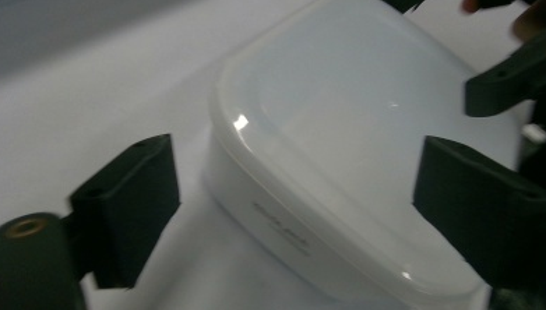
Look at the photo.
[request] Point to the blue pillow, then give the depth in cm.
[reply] blue pillow not visible
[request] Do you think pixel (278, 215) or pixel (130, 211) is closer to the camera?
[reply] pixel (130, 211)
